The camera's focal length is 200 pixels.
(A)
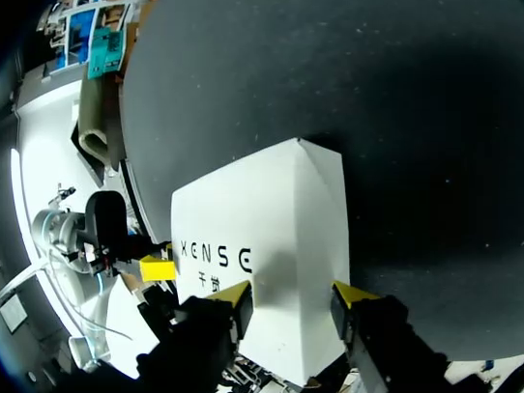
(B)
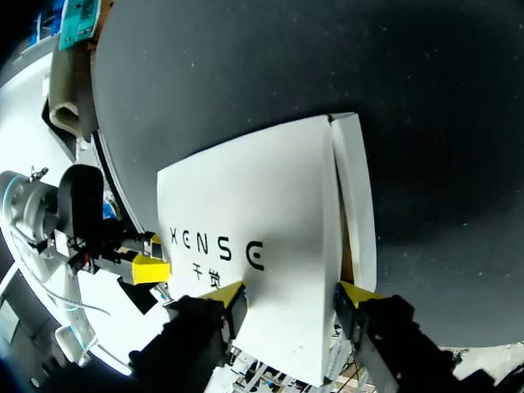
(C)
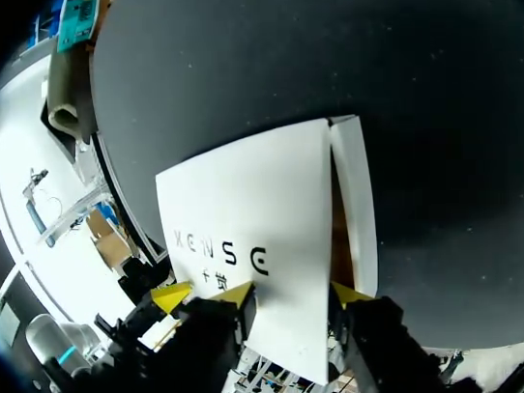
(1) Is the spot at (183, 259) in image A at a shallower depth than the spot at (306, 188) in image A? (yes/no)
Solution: no
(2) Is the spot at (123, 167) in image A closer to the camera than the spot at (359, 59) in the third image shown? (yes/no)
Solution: no
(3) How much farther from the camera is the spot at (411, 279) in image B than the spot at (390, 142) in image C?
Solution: 2.9 cm
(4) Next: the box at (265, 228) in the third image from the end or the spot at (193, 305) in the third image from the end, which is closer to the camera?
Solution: the spot at (193, 305) in the third image from the end
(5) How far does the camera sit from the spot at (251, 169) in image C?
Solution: 10.4 cm
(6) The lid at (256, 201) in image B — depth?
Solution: 10.9 cm
